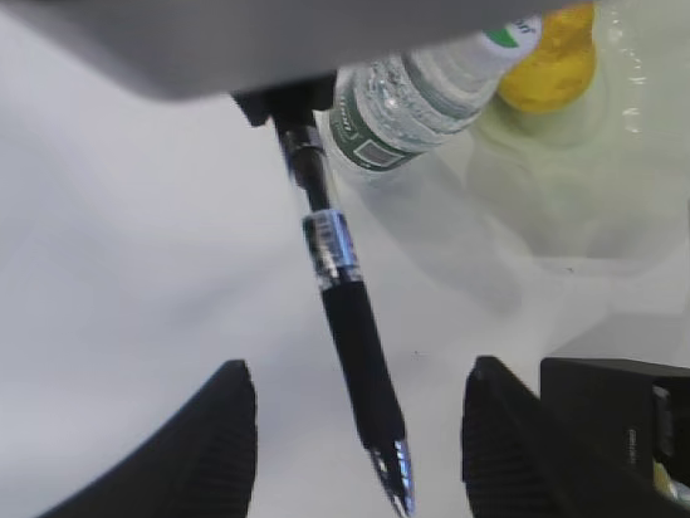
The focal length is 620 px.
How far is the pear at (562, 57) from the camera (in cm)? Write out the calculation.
Real size ≈ 7.3 cm
Edges: (526, 112), (594, 10)
Size in the image = sqrt((594 - 526)^2 + (112 - 10)^2) = 123 px
Depth = focal length * real size / size in the image = 620 * 7.3 / 123 = 36.8 cm
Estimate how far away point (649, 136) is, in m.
0.451
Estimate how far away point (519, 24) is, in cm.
23.4
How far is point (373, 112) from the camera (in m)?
0.302
